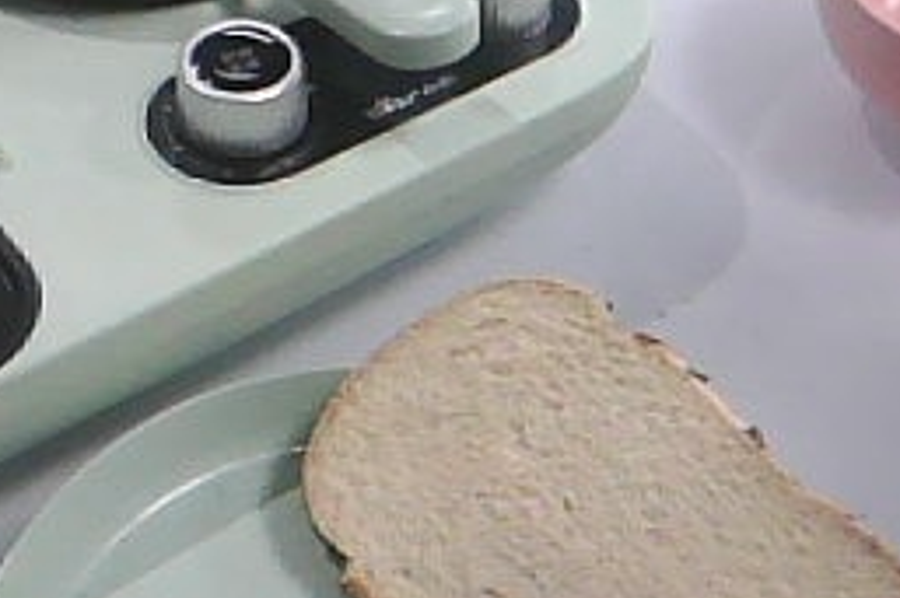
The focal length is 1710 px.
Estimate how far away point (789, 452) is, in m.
0.468
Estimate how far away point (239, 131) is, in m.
0.439
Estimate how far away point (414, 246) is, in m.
0.508
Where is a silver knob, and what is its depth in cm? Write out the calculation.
Position in the image: (239, 78)
Opposite edges: (241, 22), (241, 155)
Apparent size = 155 − 22 = 133 px
Physical size ≈ 3.6 cm
Depth = focal length × physical size ÷ apparent size = 1710 × 3.6 ÷ 133 = 46.3 cm
